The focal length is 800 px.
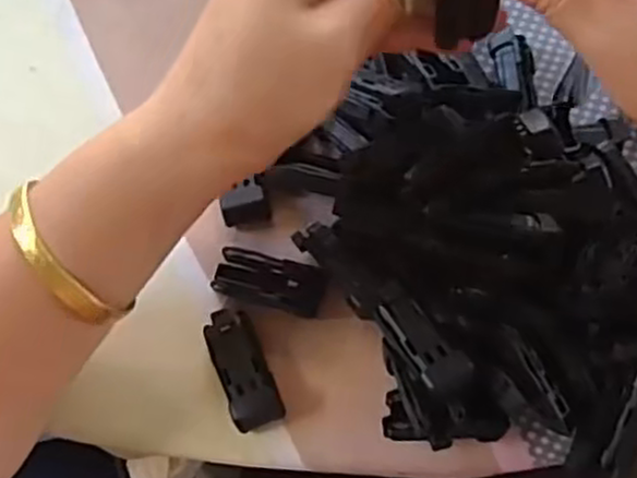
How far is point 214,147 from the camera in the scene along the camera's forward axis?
24.9 cm

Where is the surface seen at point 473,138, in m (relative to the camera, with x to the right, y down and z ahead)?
(0.056, -0.036, 0.284)

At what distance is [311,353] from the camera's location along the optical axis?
330 mm

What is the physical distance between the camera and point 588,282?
293 mm

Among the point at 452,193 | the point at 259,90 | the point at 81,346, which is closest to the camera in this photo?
the point at 259,90

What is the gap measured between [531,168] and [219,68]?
0.405 ft

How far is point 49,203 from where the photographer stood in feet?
0.881

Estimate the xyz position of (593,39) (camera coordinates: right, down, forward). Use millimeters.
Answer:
(84, -61, 241)

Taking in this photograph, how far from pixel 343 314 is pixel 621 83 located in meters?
0.143

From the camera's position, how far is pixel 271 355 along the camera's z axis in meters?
0.332

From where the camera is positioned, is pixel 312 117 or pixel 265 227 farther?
pixel 265 227

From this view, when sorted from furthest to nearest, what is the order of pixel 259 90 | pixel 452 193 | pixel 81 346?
pixel 81 346 > pixel 452 193 > pixel 259 90

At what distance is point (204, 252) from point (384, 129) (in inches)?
3.73

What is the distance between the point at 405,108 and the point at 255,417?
5.40 inches

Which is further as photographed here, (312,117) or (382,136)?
(382,136)

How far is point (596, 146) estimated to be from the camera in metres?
0.333

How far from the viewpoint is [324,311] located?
330 mm

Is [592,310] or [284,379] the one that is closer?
[592,310]

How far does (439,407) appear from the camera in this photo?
292 mm

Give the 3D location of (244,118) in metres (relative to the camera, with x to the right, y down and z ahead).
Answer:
(-0.022, -0.037, 0.244)

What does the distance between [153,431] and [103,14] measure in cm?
19.9

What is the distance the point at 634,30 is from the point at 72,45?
0.853 feet

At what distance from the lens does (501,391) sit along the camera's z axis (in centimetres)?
29.7
